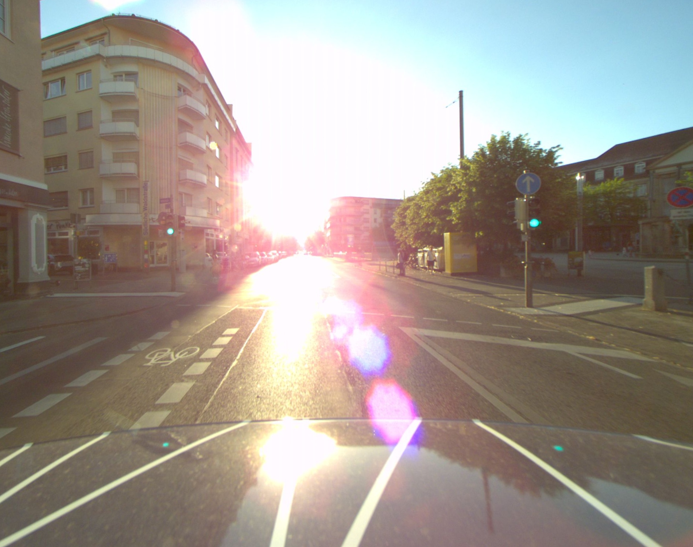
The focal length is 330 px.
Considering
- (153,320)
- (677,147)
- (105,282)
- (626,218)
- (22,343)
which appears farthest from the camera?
(677,147)

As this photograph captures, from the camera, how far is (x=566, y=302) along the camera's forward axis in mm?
11380

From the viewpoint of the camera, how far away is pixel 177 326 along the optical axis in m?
7.34

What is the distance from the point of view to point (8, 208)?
351 inches

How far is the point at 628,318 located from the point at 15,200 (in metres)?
17.3

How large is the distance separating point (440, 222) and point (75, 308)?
19.7m

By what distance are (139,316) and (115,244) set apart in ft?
68.2

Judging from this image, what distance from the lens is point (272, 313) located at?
344 inches

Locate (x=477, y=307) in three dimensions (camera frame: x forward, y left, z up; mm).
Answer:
(11097, -3994, -1022)

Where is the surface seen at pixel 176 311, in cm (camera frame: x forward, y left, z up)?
(942, 512, -111)

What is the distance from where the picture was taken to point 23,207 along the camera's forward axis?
938 cm

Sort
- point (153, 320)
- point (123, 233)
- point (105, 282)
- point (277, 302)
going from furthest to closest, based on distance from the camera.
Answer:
point (123, 233) > point (105, 282) > point (277, 302) > point (153, 320)

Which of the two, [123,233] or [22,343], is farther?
[123,233]

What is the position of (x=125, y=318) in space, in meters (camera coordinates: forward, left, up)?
(8.20, 5.89, -1.20)

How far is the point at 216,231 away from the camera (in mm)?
32378

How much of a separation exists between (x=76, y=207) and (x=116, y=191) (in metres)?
3.46

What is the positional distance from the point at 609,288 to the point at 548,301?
472 cm

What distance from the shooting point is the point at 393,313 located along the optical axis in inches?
365

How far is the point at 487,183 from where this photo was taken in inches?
665

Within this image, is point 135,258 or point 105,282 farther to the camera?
point 135,258

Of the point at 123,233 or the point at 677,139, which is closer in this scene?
the point at 123,233

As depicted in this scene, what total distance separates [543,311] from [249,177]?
144ft

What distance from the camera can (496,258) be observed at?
18.8 meters
